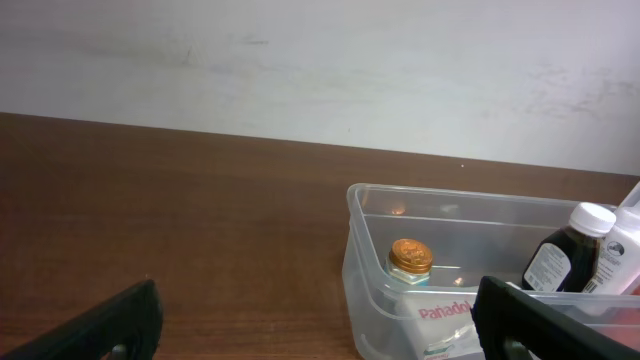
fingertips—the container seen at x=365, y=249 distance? Roughly 145 millimeters.
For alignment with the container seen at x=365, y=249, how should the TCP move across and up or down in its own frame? Right: 33 millimeters; down: 76 millimeters.
